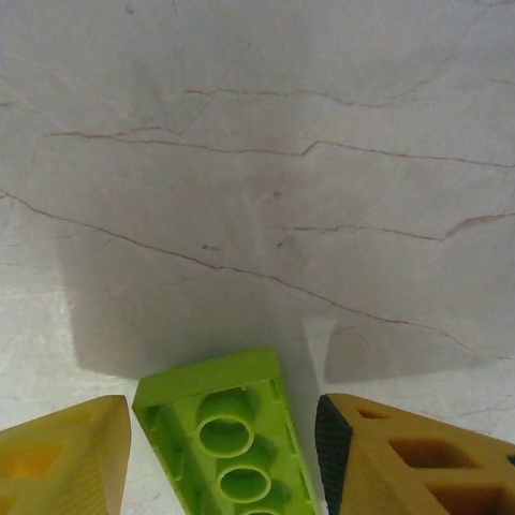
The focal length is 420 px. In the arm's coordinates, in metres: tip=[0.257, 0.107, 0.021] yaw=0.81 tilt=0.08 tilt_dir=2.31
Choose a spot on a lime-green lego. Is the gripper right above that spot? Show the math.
Lime-green lego: pixel (216, 421)
Spot straight below the gripper: (223, 417)
Gap right in the image ~ -0.002 m
Gap up in the image ~ -0.005 m
Image right, in the arm's axes = (cos(yaw), sin(yaw)) = (cos(0.81), sin(0.81)) = (0.689, 0.724)
Image up, in the arm's axes = (-sin(yaw), cos(yaw)) = (-0.724, 0.689)
Move = gap right * image right + gap up * image up = -0.002 * (0.689, 0.724) + (-0.005) * (-0.724, 0.689) = (0.002, -0.005) m
Target = tip + move = (0.257, 0.107) + (0.002, -0.005) = (0.259, 0.102) m
Length of the move = sqrt(0.002**2 + (-0.005)**2) = 0.005 m
Lined up (within 0.02 m)? 0.005 < 0.02, so yes
